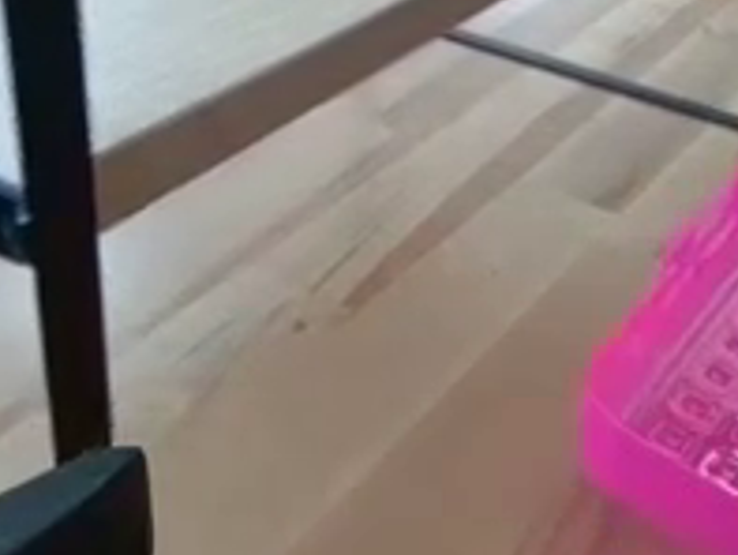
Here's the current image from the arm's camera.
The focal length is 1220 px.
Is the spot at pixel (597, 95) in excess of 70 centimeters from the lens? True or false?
False
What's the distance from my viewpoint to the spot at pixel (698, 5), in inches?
23.7 inches
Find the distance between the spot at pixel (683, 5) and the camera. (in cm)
60.1 centimeters
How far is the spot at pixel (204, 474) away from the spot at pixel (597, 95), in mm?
259 millimeters
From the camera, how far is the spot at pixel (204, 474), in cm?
30.3 centimeters
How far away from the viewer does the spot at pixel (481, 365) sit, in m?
0.340 meters
